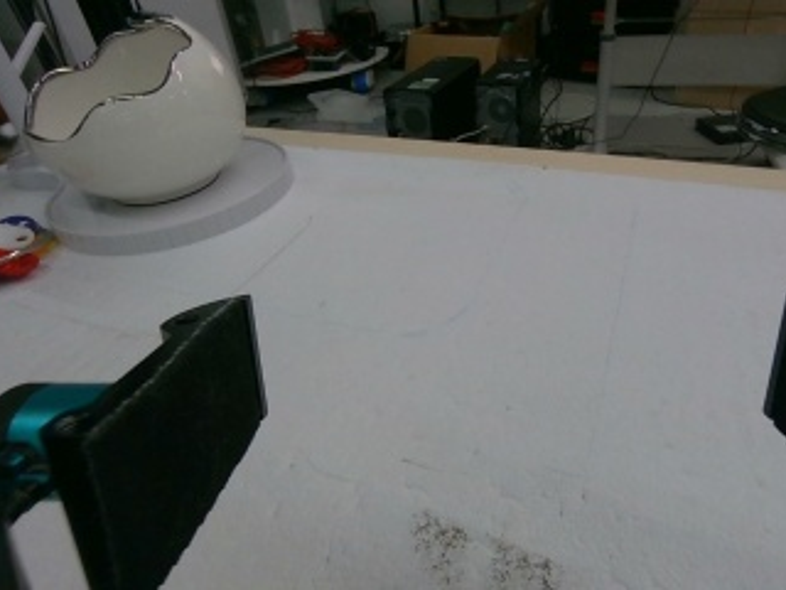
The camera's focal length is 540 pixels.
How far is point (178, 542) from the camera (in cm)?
6.7
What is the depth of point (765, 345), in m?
0.24
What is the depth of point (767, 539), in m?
0.17
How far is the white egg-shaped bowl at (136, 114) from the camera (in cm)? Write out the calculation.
True size ≈ 12.2 cm
Edge pixels: (59, 171), (230, 64)
Size in pixels = √((230 - 59)² + (171 - 64)²) = 202 px
Depth = focal length · true size / size in pixels = 540 · 12.2 / 202 = 32.6 cm
